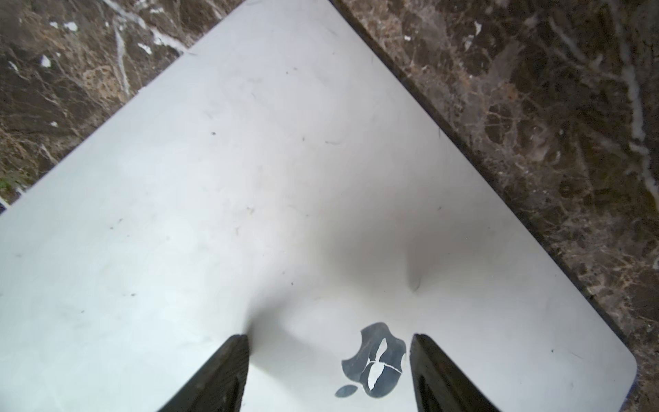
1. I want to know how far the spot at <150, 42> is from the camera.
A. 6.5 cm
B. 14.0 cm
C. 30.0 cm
B.
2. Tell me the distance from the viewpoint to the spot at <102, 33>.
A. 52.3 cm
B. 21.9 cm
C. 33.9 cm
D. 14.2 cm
D.
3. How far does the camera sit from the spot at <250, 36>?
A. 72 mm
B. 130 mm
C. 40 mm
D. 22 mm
B.
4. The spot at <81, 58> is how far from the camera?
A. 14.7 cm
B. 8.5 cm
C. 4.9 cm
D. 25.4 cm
A.
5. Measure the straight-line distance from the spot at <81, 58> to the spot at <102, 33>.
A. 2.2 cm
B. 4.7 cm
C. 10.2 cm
A.
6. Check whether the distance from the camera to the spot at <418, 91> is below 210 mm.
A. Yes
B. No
A.
